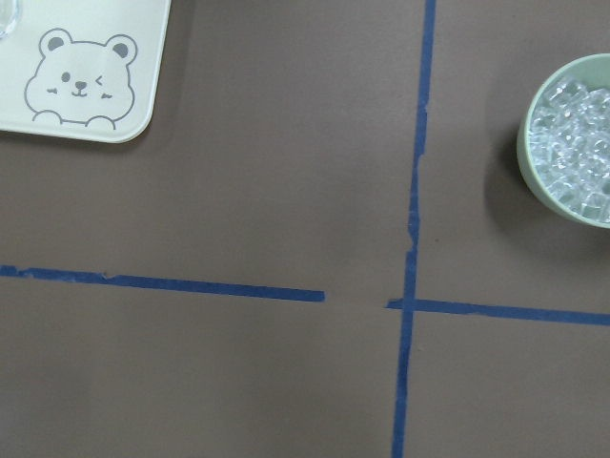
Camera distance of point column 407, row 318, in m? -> 0.380m
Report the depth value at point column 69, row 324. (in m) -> 0.385m
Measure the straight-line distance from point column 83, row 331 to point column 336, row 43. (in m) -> 0.342m
